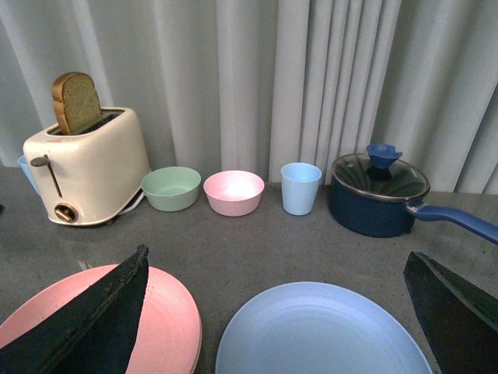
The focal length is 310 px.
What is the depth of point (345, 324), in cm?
38.7
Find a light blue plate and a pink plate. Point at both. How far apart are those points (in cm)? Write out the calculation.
Light blue plate: at (312, 327), depth: about 38.4 cm
Pink plate: at (170, 329), depth: about 37.5 cm
Difference in the image plane: about 17.5 cm
Depth difference = 38.4 - 37.5 = 0.9 cm
Total distance = sqrt(difference in the image plane^2 + depth difference^2) = sqrt(17.5^2 + 0.9^2) = 17.5 cm
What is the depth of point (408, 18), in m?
0.529
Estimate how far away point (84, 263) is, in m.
0.485
